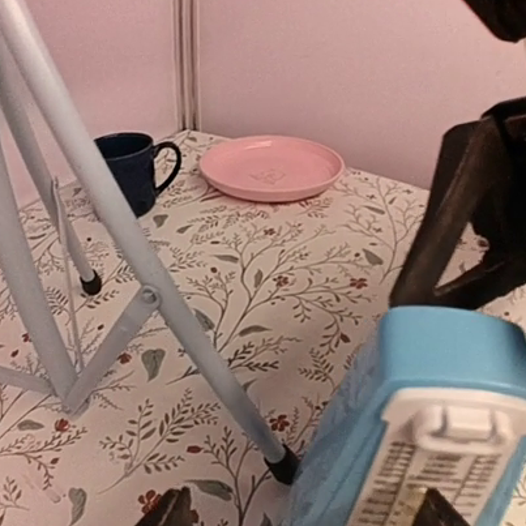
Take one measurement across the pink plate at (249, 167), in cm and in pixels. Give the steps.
Actual span ≈ 19.8 cm
Edge pixels: (200, 169), (343, 169)
Span in pixels = 343 - 200 = 143 px
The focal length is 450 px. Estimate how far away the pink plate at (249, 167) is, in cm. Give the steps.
Distance from the camera = focal length × actual span / span in pixels = 450 × 19.8 / 143 = 62.3 cm
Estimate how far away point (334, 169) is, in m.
0.61
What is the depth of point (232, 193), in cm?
54.5
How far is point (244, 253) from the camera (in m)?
0.46
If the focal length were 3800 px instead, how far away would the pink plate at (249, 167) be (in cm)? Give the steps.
Distance from the camera = focal length × actual span / span in pixels = 3800 × 19.8 / 143 = 526.2 cm
